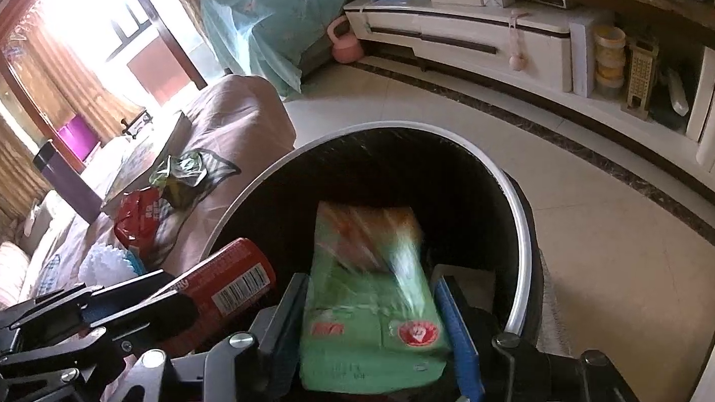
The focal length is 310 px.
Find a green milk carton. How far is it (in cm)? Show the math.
Position in the image: (373, 304)
Edge pixels: (307, 296), (435, 304)
Size in the image = sqrt((435 - 307)^2 + (304 - 296)^2) = 128 px
Physical size: about 4.3 cm
Depth = focal length * physical size / size in the image = 310 * 4.3 / 128 = 10.4 cm
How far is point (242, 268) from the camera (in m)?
0.155
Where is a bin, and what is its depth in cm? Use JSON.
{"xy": [522, 228], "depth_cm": 11.7}
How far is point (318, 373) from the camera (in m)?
0.083
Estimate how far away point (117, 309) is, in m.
0.115
